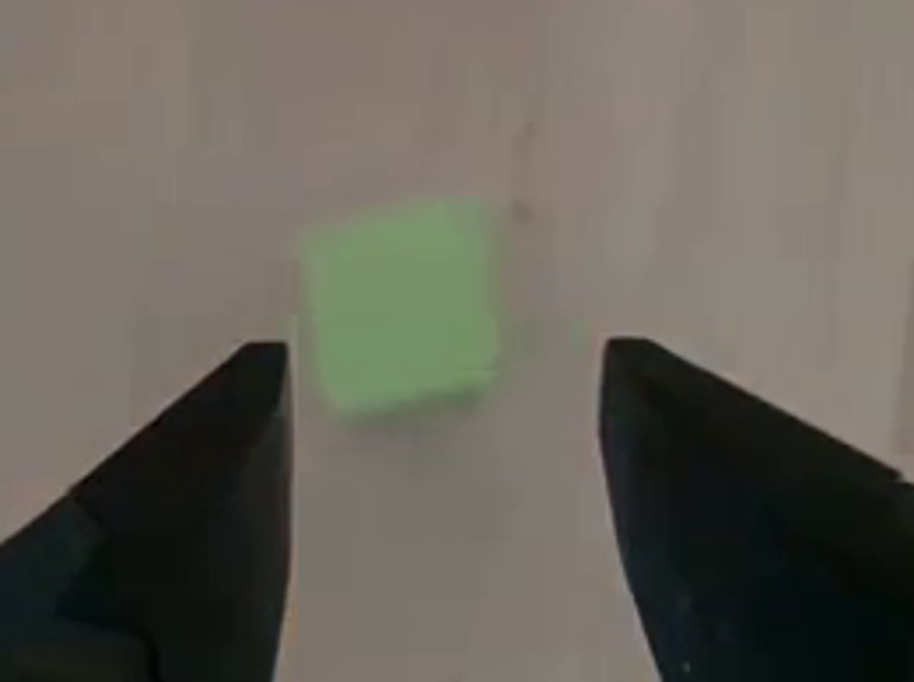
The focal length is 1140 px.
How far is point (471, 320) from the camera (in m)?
0.203
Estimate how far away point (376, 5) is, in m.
0.223
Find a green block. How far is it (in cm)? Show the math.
Location: (400, 309)
Opposite edges: (402, 204), (402, 414)
Apparent span = 414 - 204 = 210 px
Actual span ≈ 3.8 cm
Distance = focal length * actual span / apparent span = 1140 * 3.8 / 210 = 20.6 cm
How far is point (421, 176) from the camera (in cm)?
21.5
